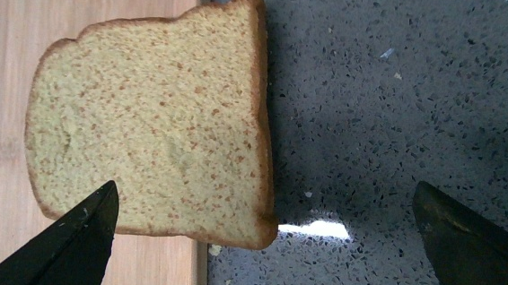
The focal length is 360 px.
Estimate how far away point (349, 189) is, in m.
0.168
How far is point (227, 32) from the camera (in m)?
0.165
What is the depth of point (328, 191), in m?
0.172
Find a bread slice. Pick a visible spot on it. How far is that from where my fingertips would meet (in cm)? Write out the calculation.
Where the fingertips would meet: pixel (258, 191), depth ≈ 10.0 cm
Bread slice: pixel (146, 104), depth ≈ 17.8 cm
Forward = object depth - fingertip depth = 17.8 - 10.0 = 7.8 cm
Right of the fingertips ≈ -4.9 cm
Down from the fingertips ≈ -2.6 cm
Straight-line distance = sqrt(forward^2 + right^2 + down^2) = sqrt(7.8^2 + (-4.9)^2 + (-2.6)^2) = 9.6 cm
